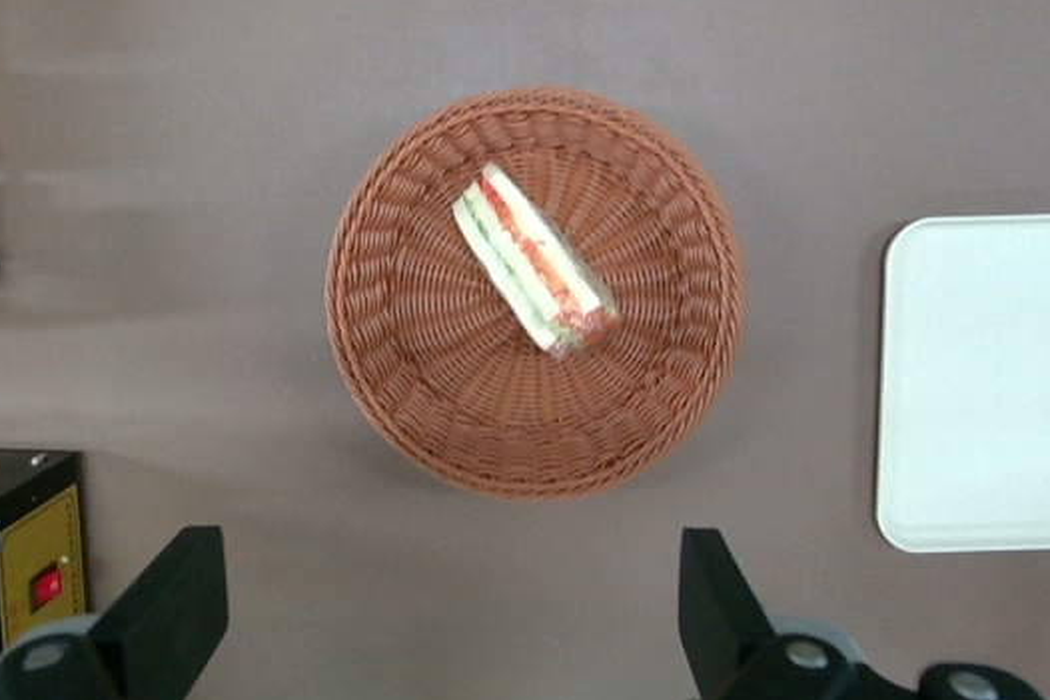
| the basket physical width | 29.0 centimeters |
